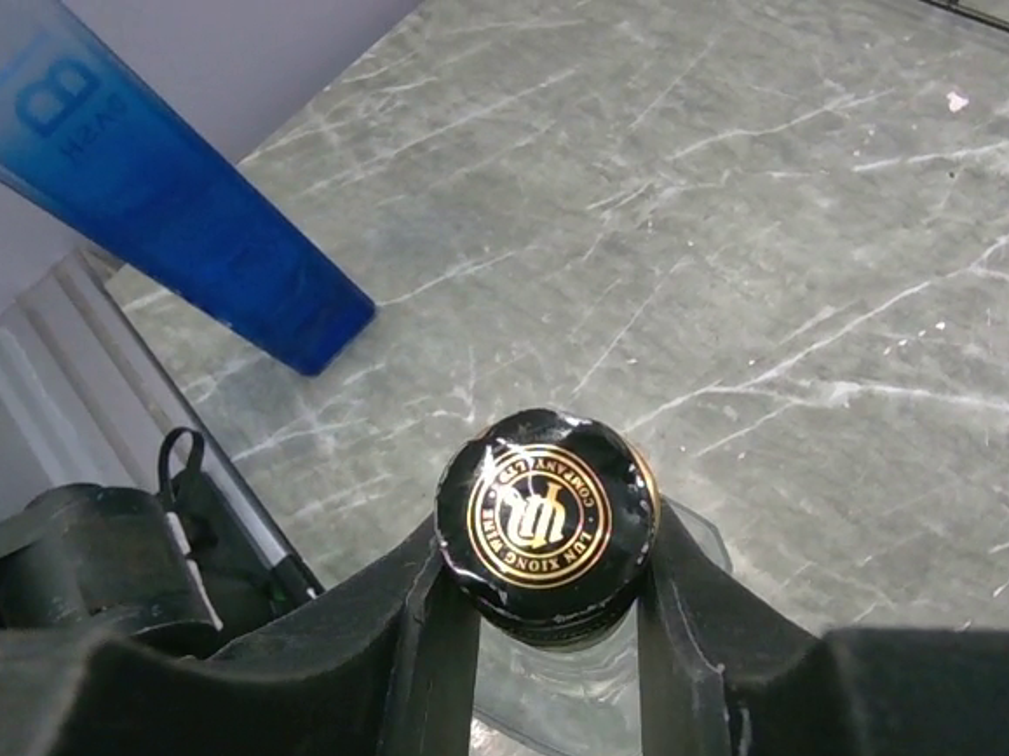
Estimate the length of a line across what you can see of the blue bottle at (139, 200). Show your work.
Actual size ≈ 5.9 cm
Edges: (108, 249), (188, 126)
Size in pixels = sqrt((188 - 108)^2 + (249 - 126)^2) = 147 px
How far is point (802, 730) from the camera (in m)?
0.04
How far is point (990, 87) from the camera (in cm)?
41.4
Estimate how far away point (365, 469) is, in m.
0.42
